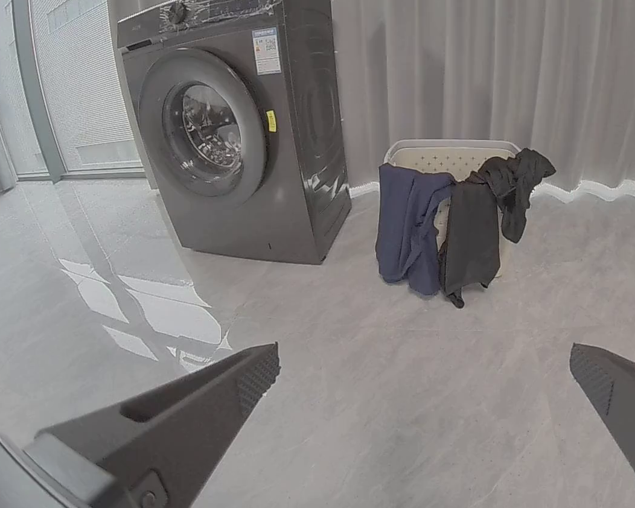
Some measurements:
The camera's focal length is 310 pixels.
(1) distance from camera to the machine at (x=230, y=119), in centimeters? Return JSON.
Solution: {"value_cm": 88.0}
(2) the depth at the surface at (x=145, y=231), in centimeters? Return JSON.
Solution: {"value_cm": 149.1}
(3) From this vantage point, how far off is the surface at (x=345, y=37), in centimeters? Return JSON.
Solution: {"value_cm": 105.5}
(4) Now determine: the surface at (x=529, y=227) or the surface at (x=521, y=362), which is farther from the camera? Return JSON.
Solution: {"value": "surface at (x=529, y=227)"}
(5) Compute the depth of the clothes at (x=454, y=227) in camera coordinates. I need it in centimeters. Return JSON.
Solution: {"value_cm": 69.8}
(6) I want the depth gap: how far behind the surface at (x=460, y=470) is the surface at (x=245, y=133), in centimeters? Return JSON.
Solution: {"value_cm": 31.6}
